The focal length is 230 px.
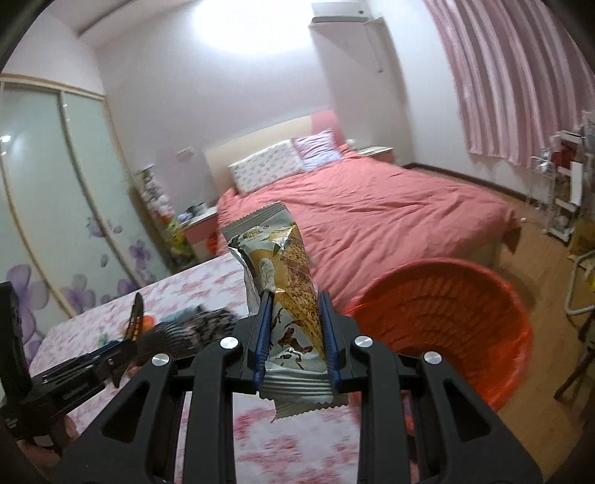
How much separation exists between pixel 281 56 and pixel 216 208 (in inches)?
71.27

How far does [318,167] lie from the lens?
2.133 m

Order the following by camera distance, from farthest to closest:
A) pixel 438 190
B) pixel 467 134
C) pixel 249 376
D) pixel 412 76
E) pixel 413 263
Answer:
pixel 412 76 → pixel 467 134 → pixel 438 190 → pixel 413 263 → pixel 249 376

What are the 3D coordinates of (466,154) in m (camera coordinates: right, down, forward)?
(1.902, -0.984, 1.927)

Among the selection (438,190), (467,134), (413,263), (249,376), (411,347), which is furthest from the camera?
(467,134)

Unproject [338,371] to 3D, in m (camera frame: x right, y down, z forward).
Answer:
(0.014, 0.043, 0.068)

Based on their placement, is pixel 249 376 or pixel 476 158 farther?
pixel 476 158

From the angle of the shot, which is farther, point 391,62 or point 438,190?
point 391,62

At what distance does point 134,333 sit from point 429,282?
431mm

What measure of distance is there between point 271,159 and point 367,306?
204.0cm

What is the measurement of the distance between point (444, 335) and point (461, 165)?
8.506ft

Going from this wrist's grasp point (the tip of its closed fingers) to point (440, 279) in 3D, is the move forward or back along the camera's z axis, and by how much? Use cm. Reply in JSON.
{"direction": "forward", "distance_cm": 20.3}

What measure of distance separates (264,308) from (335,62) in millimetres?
2930

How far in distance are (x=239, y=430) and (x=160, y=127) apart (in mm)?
2585

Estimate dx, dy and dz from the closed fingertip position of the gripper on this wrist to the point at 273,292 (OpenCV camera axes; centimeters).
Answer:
(-1.3, -1.2, -1.9)

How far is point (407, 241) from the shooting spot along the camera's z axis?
780 mm

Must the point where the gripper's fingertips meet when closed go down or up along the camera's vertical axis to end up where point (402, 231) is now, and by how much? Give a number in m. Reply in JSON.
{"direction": "up", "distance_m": 0.076}

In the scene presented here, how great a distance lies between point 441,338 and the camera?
0.377m

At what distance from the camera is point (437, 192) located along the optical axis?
104.4cm

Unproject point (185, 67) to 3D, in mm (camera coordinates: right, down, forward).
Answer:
(-1185, -1841, 1676)

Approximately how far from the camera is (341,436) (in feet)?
0.516

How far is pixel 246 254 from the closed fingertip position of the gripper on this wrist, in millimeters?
44

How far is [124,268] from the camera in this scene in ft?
4.847

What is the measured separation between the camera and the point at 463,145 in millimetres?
1906

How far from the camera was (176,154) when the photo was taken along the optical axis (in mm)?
2033

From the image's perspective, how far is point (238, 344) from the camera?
7.5 centimetres
